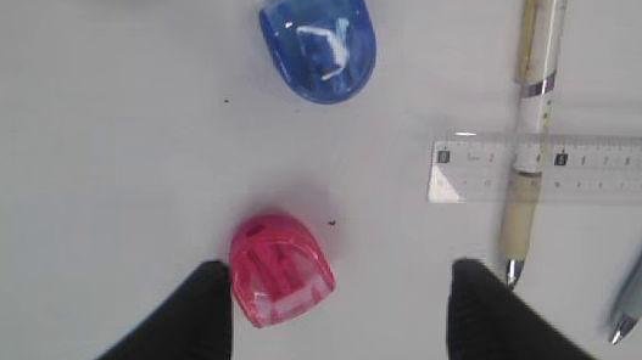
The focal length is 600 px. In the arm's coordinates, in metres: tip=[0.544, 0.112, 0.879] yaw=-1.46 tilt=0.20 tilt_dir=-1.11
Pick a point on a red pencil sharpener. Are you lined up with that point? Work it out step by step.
Red pencil sharpener: at (282, 270)
Where the gripper would land: (282, 140)
Error right in the image ≈ -0.002 m
Error up in the image ≈ -0.046 m
Image right, in the arm's axes = (cos(yaw), sin(yaw)) = (cos(-1.46), sin(-1.46)) = (0.111, -0.994)
Image up, in the arm's axes = (-sin(yaw), cos(yaw)) = (0.994, 0.111)
Move = error right × image right + error up × image up = -0.002 × (0.111, -0.994) + (-0.046) × (0.994, 0.111) = (-0.046, -0.003) m
Target = tip + move = (0.544, 0.112) + (-0.046, -0.003) = (0.498, 0.109) m
Distance to move = √((-0.046)² + (-0.003)²) = 0.046 m
Lined up (within 0.02 m)? 0.046 ≥ 0.02, so no
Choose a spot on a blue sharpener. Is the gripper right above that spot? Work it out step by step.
Blue sharpener: at (321, 38)
Where the gripper would land: (282, 140)
Error right in the image ≈ 0.013 m
Error up in the image ≈ 0.041 m
Image right, in the arm's axes = (cos(yaw), sin(yaw)) = (cos(-1.46), sin(-1.46)) = (0.111, -0.994)
Image up, in the arm's axes = (-sin(yaw), cos(yaw)) = (0.994, 0.111)
Move = error right × image right + error up × image up = 0.013 × (0.111, -0.994) + 0.041 × (0.994, 0.111) = (0.042, -0.008) m
Target = tip + move = (0.544, 0.112) + (0.042, -0.008) = (0.586, 0.104) m
Distance to move = √(0.042² + (-0.008)²) = 0.043 m
Lined up (within 0.02 m)? 0.043 ≥ 0.02, so no
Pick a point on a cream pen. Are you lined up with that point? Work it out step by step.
Cream pen: at (531, 91)
Where the gripper would land: (282, 140)
Error right in the image ≈ 0.098 m
Error up in the image ≈ 0.017 m
Image right, in the arm's axes = (cos(yaw), sin(yaw)) = (cos(-1.46), sin(-1.46)) = (0.111, -0.994)
Image up, in the arm's axes = (-sin(yaw), cos(yaw)) = (0.994, 0.111)
Move = error right × image right + error up × image up = 0.098 × (0.111, -0.994) + 0.017 × (0.994, 0.111) = (0.028, -0.096) m
Target = tip + move = (0.544, 0.112) + (0.028, -0.096) = (0.572, 0.016) m
Distance to move = √(0.028² + (-0.096)²) = 0.100 m
Lined up (within 0.02 m)? 0.100 ≥ 0.02, so no
